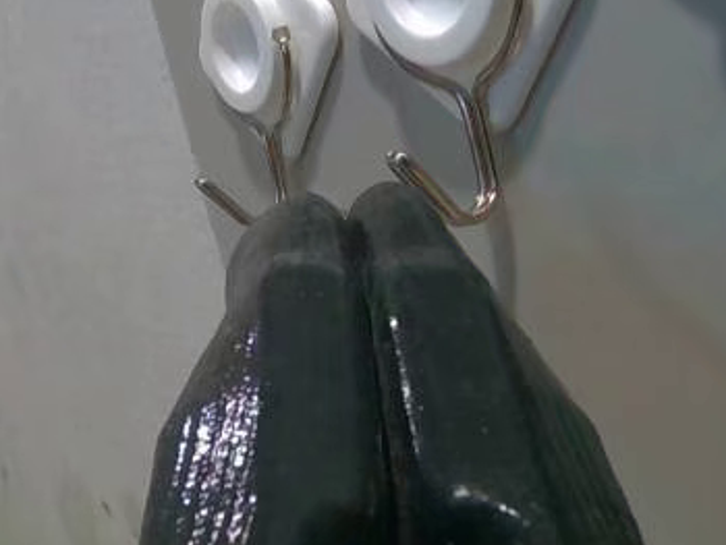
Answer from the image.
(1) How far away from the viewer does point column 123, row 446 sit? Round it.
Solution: 37 centimetres.
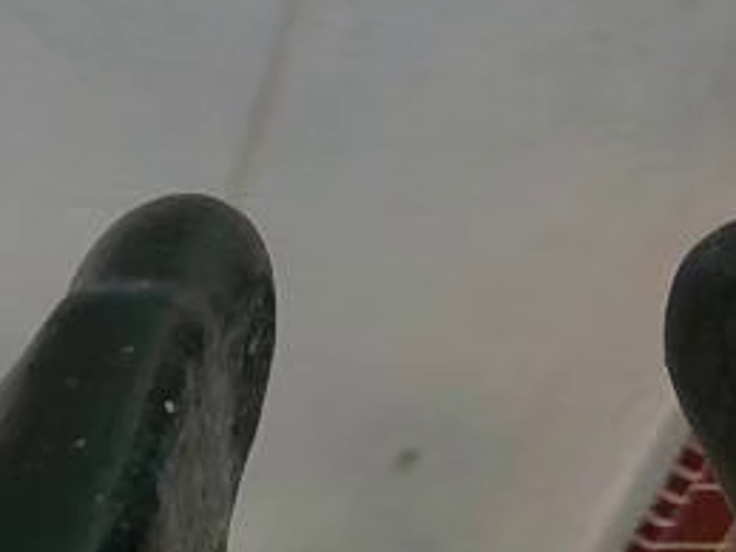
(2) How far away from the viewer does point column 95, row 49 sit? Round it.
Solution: 49 centimetres.
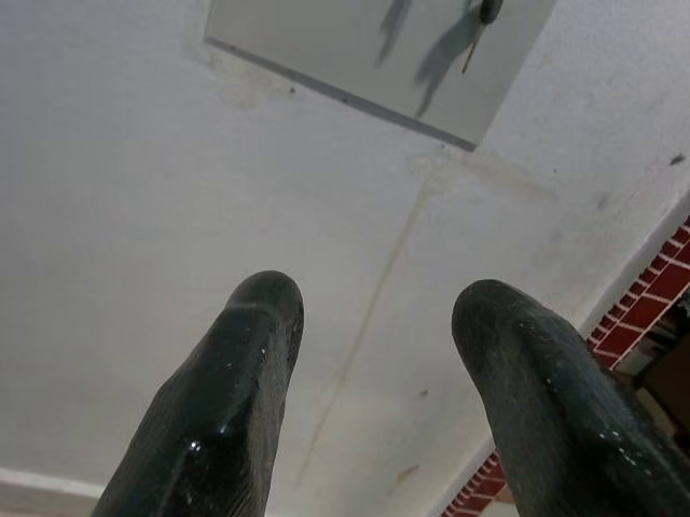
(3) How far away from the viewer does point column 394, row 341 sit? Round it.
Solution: 62 centimetres.
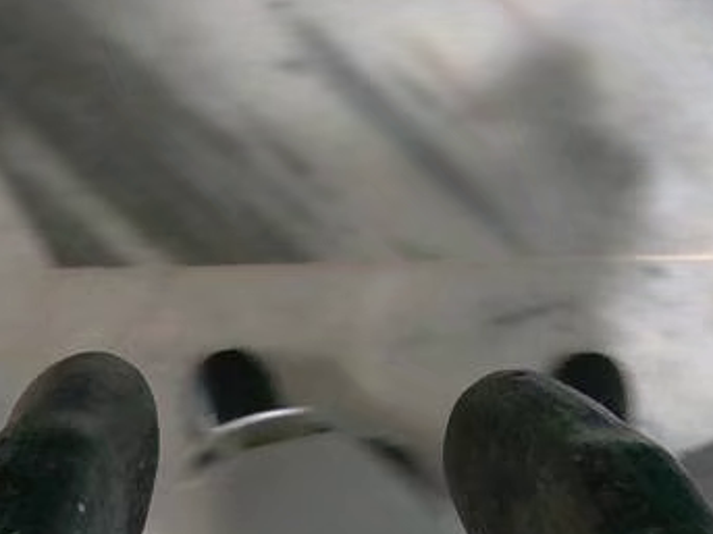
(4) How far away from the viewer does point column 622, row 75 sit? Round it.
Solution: 70 centimetres.
